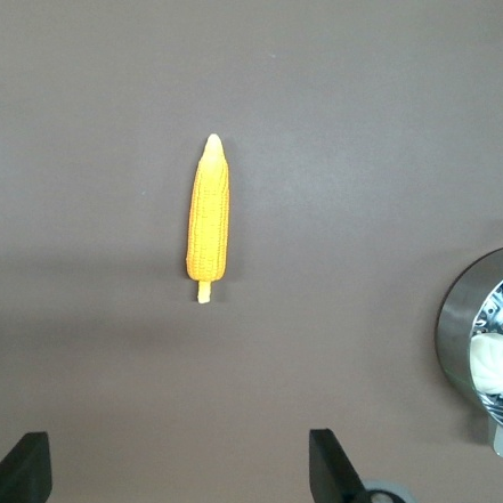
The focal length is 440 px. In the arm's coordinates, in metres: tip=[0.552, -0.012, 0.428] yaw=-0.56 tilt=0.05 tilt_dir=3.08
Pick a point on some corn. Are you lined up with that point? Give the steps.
Corn: pixel (211, 191)
Where the gripper would land: (212, 279)
Offset right in the image: about 0.001 m
Offset up in the image: about 0.108 m
Image right, in the arm's axes = (cos(yaw), sin(yaw)) = (cos(-0.56), sin(-0.56)) = (0.847, -0.531)
Image up, in the arm's axes = (-sin(yaw), cos(yaw)) = (0.531, 0.847)
Move = offset right * image right + offset up * image up = 0.001 * (0.847, -0.531) + 0.108 * (0.531, 0.847) = (0.058, 0.091) m
Target = tip + move = (0.552, -0.012) + (0.058, 0.091) = (0.610, 0.079) m
Distance to move = sqrt(0.058^2 + 0.091^2) = 0.108 m
Lined up (within 0.02 m)? 0.108 >= 0.02, so no
